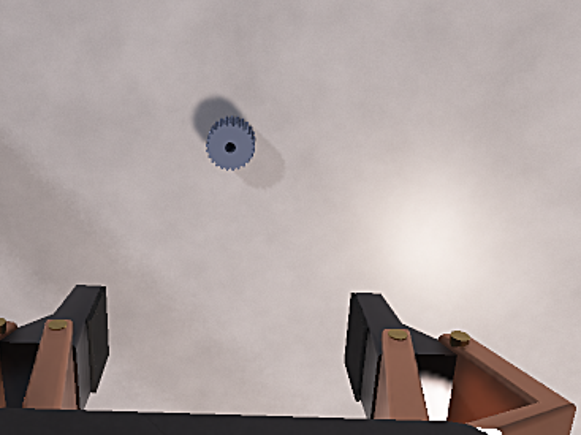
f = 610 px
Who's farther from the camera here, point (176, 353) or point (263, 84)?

Point (176, 353)

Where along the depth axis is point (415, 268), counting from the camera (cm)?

42.5cm

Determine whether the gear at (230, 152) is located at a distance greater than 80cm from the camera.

No

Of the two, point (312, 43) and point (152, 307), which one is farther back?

Point (152, 307)

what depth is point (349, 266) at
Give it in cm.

42.3cm

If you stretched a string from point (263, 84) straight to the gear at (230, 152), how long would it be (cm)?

4.8cm

